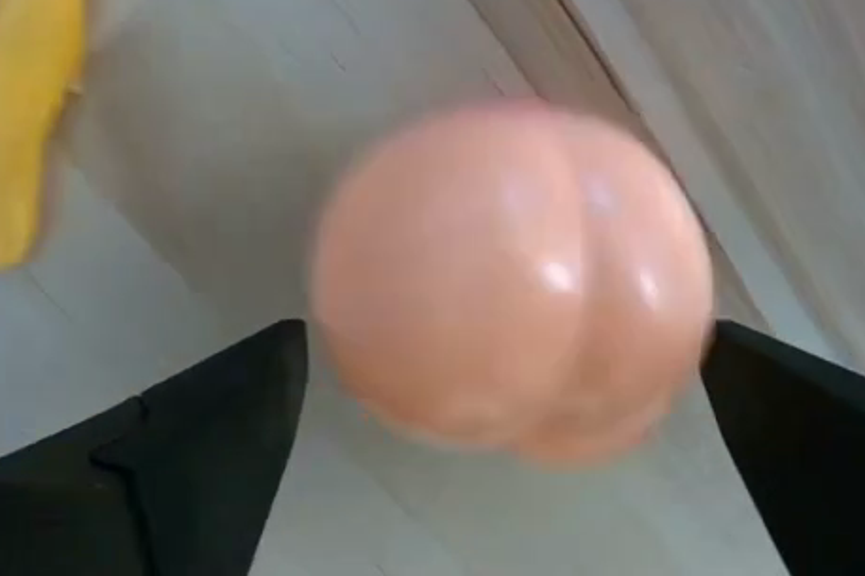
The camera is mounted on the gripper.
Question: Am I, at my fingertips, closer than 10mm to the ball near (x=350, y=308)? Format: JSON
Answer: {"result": false}

